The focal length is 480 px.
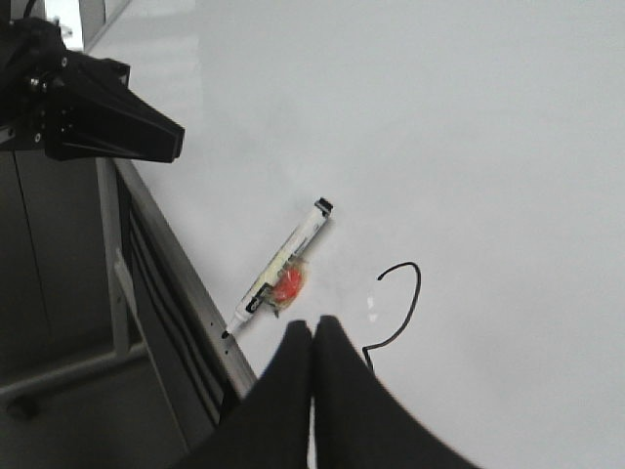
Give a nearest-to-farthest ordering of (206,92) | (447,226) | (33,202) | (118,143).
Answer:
(118,143)
(447,226)
(206,92)
(33,202)

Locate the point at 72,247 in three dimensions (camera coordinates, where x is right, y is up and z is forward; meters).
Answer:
(-0.542, -0.052, 1.072)

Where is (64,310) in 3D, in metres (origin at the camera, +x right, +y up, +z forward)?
(-0.606, -0.207, 1.162)

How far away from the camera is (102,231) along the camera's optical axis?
42.11 inches

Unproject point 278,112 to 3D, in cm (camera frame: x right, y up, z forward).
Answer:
(-3.8, 11.2, 48.2)

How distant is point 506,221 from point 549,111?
0.082 meters

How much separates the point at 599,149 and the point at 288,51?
323 millimetres

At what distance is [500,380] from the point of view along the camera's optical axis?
0.923 ft

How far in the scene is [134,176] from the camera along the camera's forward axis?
0.582 metres

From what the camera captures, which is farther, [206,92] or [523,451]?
[206,92]

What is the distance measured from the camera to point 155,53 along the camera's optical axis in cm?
66.5

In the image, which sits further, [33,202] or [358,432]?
[33,202]

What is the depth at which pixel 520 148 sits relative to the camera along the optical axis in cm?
32.8

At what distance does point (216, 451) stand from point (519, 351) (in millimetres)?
259

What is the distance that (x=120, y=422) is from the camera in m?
1.253

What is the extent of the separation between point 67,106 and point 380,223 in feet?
0.731

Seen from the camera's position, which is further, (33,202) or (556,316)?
(33,202)

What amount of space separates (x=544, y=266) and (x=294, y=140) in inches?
9.92

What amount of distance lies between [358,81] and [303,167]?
0.093 m

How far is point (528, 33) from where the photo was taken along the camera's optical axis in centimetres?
35.6

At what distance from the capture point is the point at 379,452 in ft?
0.205

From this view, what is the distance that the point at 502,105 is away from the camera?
0.347 meters

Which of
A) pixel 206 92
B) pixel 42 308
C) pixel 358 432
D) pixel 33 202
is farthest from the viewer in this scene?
pixel 42 308
